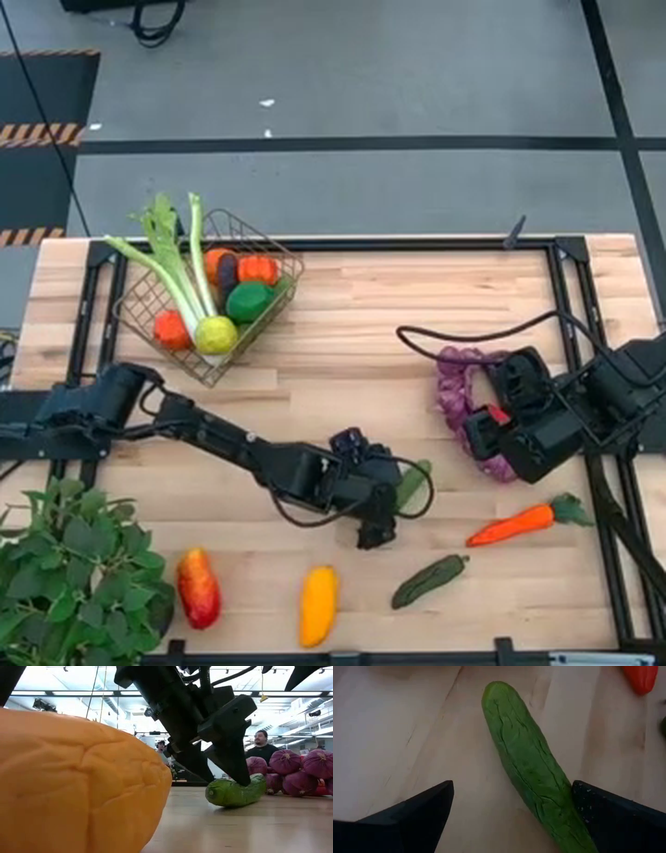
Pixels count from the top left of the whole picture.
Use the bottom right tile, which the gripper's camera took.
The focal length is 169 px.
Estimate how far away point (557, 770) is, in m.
0.10
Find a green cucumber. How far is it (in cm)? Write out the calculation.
Position in the image: (525, 765)
Opposite edges: (513, 784), (555, 761)
Apparent size = √((555 - 513)² + (784 - 761)²) = 48 px
Actual size ≈ 3.0 cm
Distance from the camera = focal length × actual size / apparent size = 169 × 3.0 / 48 = 10.6 cm
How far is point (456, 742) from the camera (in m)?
0.13
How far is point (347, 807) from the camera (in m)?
0.12
